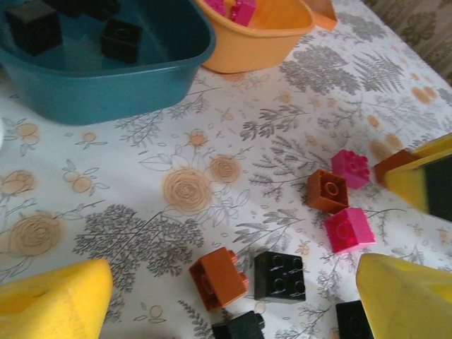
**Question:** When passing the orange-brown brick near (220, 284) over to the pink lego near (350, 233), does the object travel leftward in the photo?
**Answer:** no

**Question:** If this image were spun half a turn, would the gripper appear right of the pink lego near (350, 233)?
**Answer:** yes

